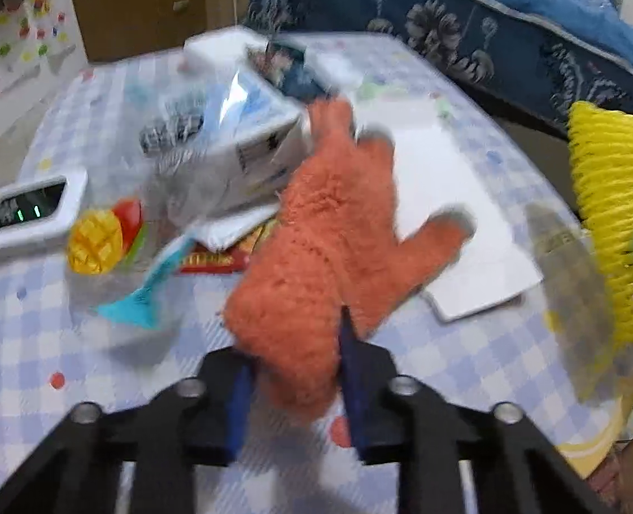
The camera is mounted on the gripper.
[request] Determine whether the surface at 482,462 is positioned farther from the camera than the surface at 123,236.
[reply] no
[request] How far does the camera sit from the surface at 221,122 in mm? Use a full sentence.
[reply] The camera is separated from the surface at 221,122 by 166 mm.
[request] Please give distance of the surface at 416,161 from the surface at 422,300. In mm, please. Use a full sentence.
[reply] As the crow flies, the surface at 416,161 to the surface at 422,300 is 101 mm.
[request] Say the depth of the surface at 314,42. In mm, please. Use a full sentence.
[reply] Judging by eye, the surface at 314,42 is 360 mm from the camera.
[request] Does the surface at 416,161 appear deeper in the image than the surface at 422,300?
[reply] yes
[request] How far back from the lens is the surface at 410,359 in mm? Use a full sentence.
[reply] Seen from the camera, the surface at 410,359 lies at a depth of 160 mm.
